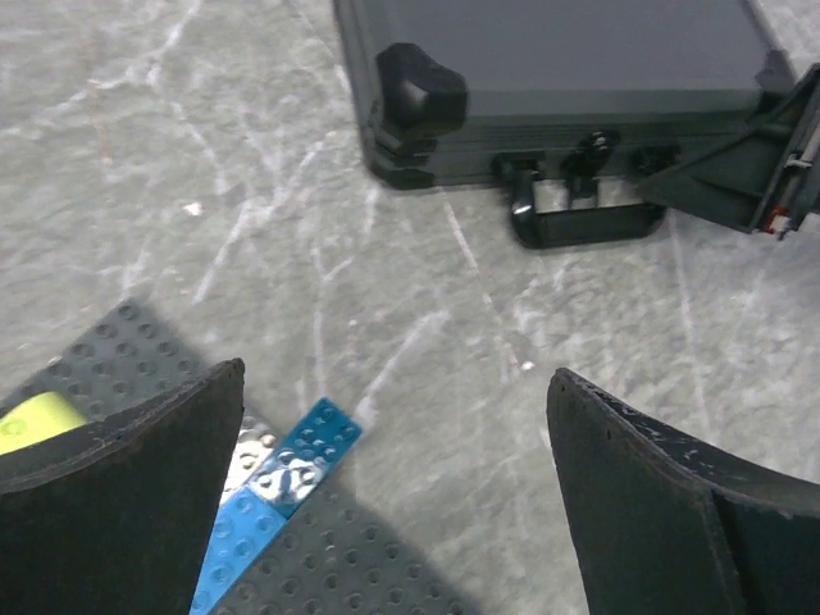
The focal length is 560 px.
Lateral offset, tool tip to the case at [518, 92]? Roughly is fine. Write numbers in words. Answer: sixty-eight millimetres to the right
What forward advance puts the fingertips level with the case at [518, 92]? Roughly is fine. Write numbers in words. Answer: two hundred forty-nine millimetres
